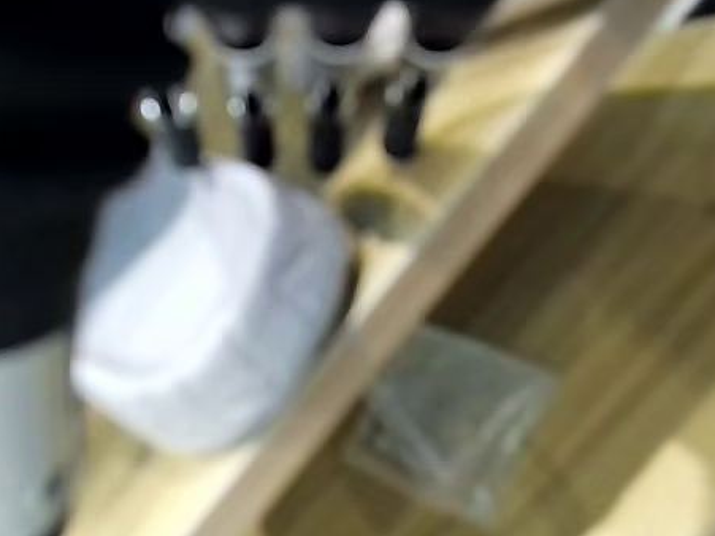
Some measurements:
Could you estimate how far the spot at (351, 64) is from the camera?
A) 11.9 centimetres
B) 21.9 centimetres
A)
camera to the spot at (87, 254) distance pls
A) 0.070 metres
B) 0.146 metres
A)
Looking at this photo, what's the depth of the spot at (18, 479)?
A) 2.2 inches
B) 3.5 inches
B)
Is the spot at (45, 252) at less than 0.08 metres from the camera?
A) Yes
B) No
A)
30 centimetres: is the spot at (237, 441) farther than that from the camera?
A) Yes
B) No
B)
